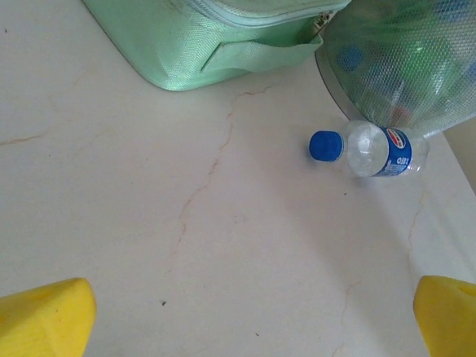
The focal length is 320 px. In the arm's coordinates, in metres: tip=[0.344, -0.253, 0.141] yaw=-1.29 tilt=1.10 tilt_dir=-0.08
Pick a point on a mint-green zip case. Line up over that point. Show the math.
Mint-green zip case: at (191, 34)
Where the gripper would land: (131, 329)
Gap right in the picture ≈ -0.011 m, ignoring height (the point only appears right of the landing spot because of the viewpoint)
Gap up in the picture ≈ 0.175 m
Picture right, in the arm's axes = (cos(yaw), sin(yaw)) = (cos(-1.29), sin(-1.29)) = (0.277, -0.961)
Picture up, in the arm's axes = (-sin(yaw), cos(yaw)) = (0.961, 0.277)
Move = gap right · picture right + gap up · picture up = -0.011 · (0.277, -0.961) + 0.175 · (0.961, 0.277) = (0.165, 0.059) m
New position = tip + move = (0.344, -0.253) + (0.165, 0.059) = (0.509, -0.194) m
Distance to move = √(0.165² + 0.059²) = 0.175 m
Lined up before the move (within 0.02 m)? 0.175 ≥ 0.02, so no
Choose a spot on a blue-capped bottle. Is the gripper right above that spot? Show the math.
Blue-capped bottle: at (375, 151)
Where the gripper would land: (131, 329)
Gap right in the picture ≈ 0.199 m
Gap up in the picture ≈ 0.167 m
Picture right, in the arm's axes = (cos(yaw), sin(yaw)) = (cos(-1.29), sin(-1.29)) = (0.277, -0.961)
Picture up, in the arm's axes = (-sin(yaw), cos(yaw)) = (0.961, 0.277)
Move = gap right · picture right + gap up · picture up = 0.199 · (0.277, -0.961) + 0.167 · (0.961, 0.277) = (0.216, -0.145) m
New position = tip + move = (0.344, -0.253) + (0.216, -0.145) = (0.560, -0.398) m
Distance to move = √(0.216² + (-0.145)²) = 0.260 m
Lined up (within 0.02 m)? 0.260 ≥ 0.02, so no
